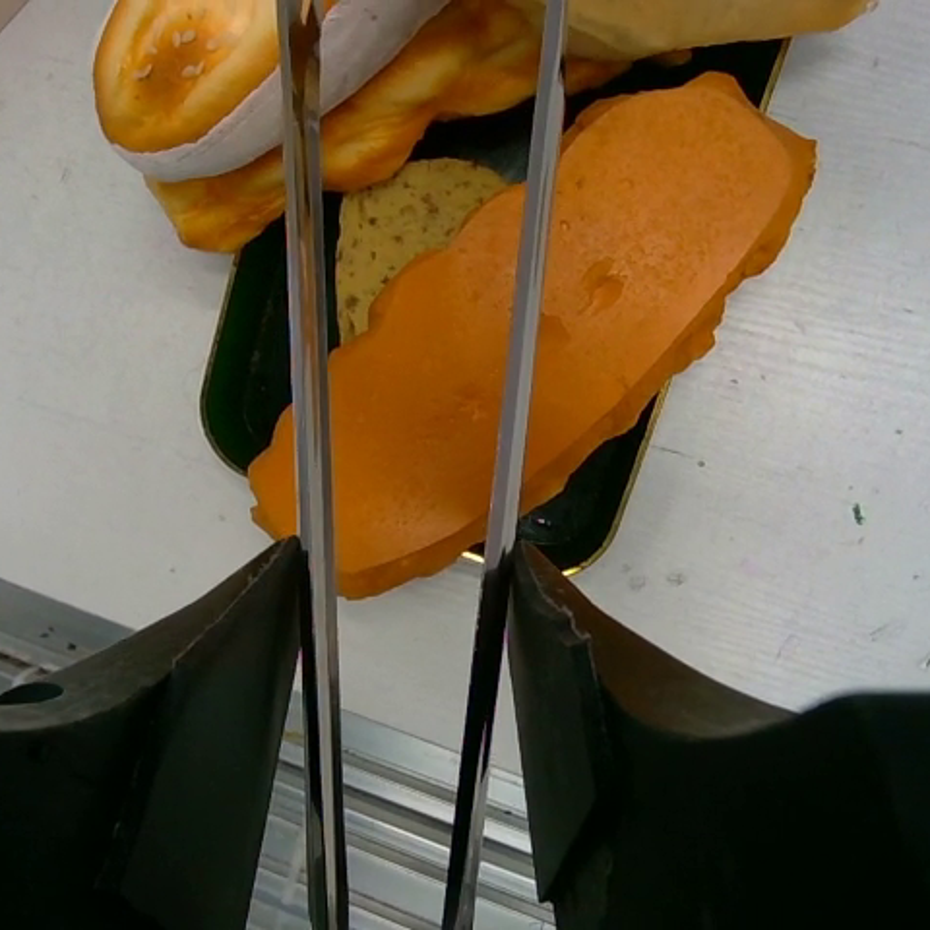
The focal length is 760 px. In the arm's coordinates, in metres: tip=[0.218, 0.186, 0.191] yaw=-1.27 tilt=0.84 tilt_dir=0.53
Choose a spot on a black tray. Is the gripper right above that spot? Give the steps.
Black tray: at (572, 527)
Going straight down, the gripper lands at: (500, 501)
Offset right in the image ≈ 0.021 m
Offset up in the image ≈ -0.016 m
Image right, in the arm's axes = (cos(yaw), sin(yaw)) = (cos(-1.27), sin(-1.27)) = (0.296, -0.955)
Image up, in the arm's axes = (-sin(yaw), cos(yaw)) = (0.955, 0.296)
Move = offset right × image right + offset up × image up = 0.021 × (0.296, -0.955) + (-0.016) × (0.955, 0.296) = (-0.009, -0.025) m
New position = tip + move = (0.218, 0.186) + (-0.009, -0.025) = (0.209, 0.161) m
Length of the move = √((-0.009)² + (-0.025)²) = 0.027 m
Lined up (within 0.02 m)? 0.027 ≥ 0.02, so no
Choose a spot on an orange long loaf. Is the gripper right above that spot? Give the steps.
Orange long loaf: at (682, 185)
Going straight down, the gripper lands at: (500, 501)
Offset right in the image ≈ 0.057 m
Offset up in the image ≈ 0.103 m
Image right, in the arm's axes = (cos(yaw), sin(yaw)) = (cos(-1.27), sin(-1.27)) = (0.296, -0.955)
Image up, in the arm's axes = (-sin(yaw), cos(yaw)) = (0.955, 0.296)
Move = offset right × image right + offset up × image up = 0.057 × (0.296, -0.955) + 0.103 × (0.955, 0.296) = (0.115, -0.024) m
New position = tip + move = (0.218, 0.186) + (0.115, -0.024) = (0.333, 0.162) m
Length of the move = √(0.115² + (-0.024)²) = 0.117 m
Lined up (within 0.02 m)? 0.117 ≥ 0.02, so no
